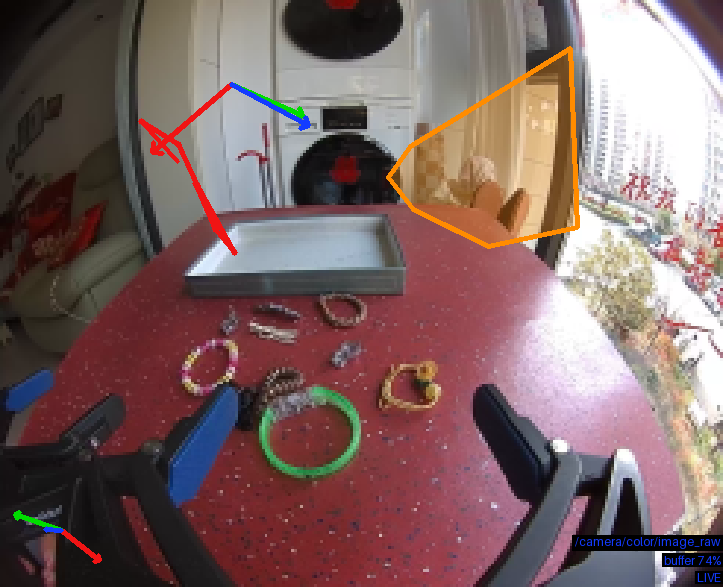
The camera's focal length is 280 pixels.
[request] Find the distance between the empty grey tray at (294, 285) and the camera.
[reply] 33 cm
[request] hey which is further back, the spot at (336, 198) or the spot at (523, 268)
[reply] the spot at (336, 198)
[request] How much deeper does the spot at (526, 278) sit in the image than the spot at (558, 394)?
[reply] 17 cm
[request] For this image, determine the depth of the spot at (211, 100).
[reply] 80 cm
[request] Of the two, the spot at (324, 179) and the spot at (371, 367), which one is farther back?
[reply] the spot at (324, 179)
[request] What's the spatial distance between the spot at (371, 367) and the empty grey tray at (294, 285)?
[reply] 14 cm
